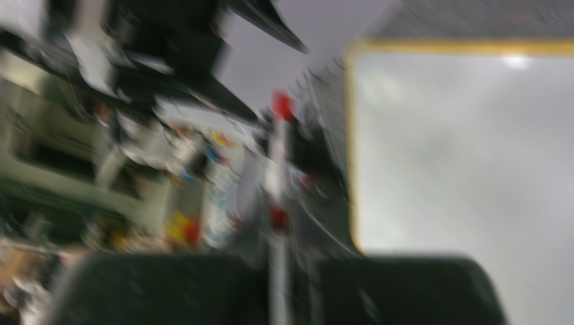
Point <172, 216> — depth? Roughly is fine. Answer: 170 inches
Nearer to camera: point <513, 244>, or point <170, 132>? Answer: point <513, 244>
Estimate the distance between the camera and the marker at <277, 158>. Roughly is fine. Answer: 6 inches
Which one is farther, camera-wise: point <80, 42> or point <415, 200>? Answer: point <415, 200>
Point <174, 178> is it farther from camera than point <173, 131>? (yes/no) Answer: yes
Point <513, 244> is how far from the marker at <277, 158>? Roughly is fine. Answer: 6 inches
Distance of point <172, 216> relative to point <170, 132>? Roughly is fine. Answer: 127 inches
